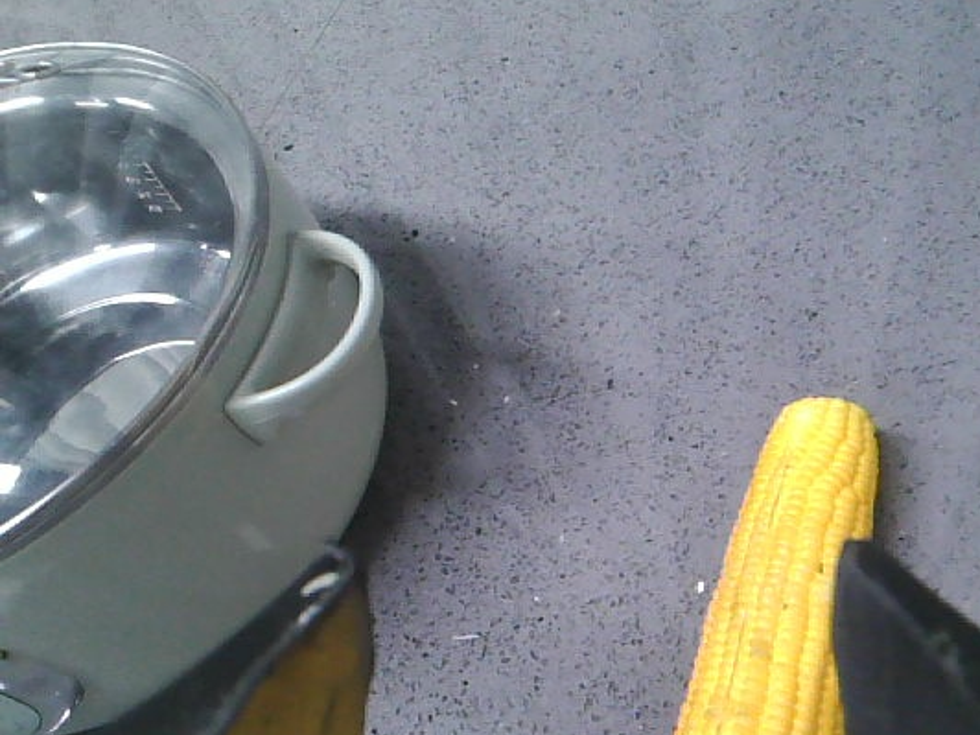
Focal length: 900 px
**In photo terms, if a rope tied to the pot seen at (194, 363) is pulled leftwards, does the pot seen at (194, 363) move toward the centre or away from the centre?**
Away from the centre.

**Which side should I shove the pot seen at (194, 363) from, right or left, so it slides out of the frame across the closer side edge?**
Right.

